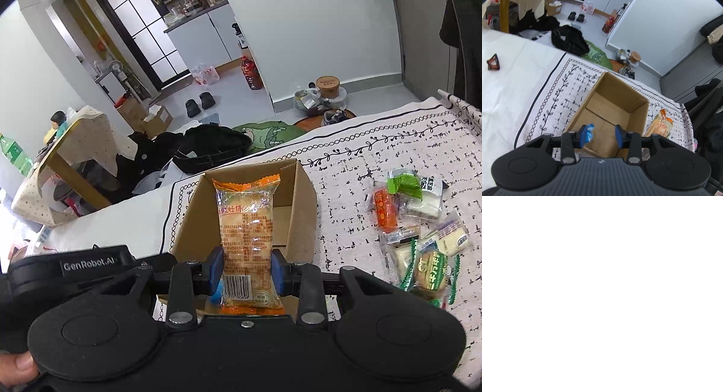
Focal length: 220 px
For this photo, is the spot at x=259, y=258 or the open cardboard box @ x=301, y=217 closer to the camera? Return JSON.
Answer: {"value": "spot at x=259, y=258"}
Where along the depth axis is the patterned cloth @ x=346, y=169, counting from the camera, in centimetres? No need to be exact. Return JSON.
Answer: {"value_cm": 34}
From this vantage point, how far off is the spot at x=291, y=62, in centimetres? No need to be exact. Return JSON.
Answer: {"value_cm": 110}
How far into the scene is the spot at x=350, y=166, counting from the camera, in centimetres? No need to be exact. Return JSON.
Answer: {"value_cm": 34}
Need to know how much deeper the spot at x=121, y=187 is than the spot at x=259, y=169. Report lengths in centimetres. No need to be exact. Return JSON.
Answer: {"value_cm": 100}
